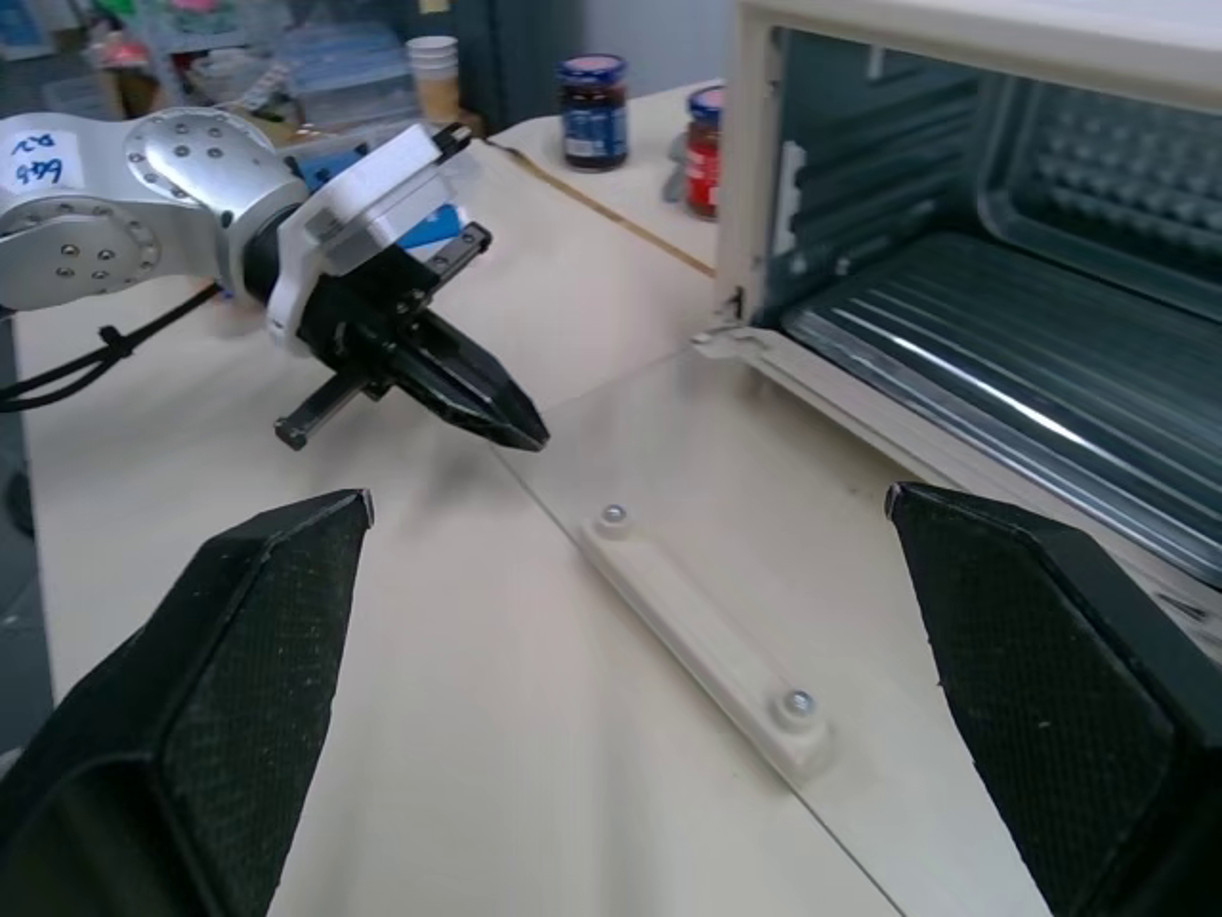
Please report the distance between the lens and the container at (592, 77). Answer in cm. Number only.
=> 58.6
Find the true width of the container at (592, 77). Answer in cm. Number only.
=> 5.1
